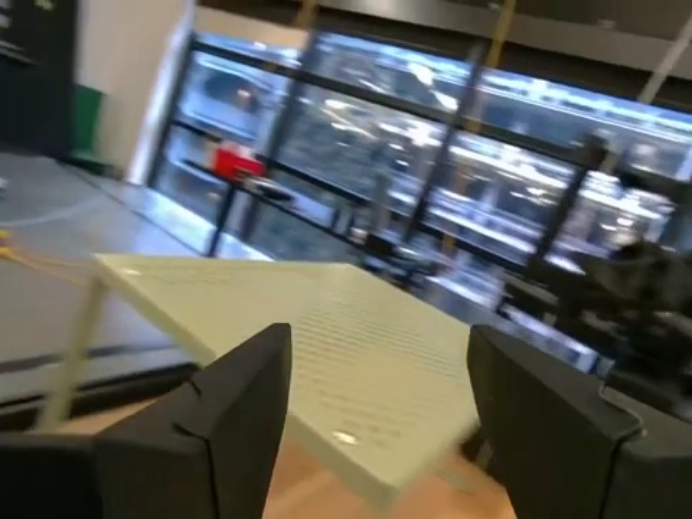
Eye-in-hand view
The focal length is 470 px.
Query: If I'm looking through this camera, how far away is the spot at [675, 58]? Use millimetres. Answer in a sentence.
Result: In camera coordinates, the spot at [675, 58] has a depth of 2742 millimetres.
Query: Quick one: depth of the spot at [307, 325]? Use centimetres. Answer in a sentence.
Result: The estimated depth of the spot at [307, 325] from the camera is 31.6 centimetres.
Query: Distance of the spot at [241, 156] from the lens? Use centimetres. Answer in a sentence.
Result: The spot at [241, 156] has a depth from the camera of 268.2 centimetres.
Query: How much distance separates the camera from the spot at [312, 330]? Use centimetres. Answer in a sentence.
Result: The depth of the spot at [312, 330] is 31.0 centimetres.
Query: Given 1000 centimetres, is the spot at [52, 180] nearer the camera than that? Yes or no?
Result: yes
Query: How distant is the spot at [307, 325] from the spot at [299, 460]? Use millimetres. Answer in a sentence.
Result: A straight line from the spot at [299, 460] to the spot at [307, 325] would be 173 millimetres long.
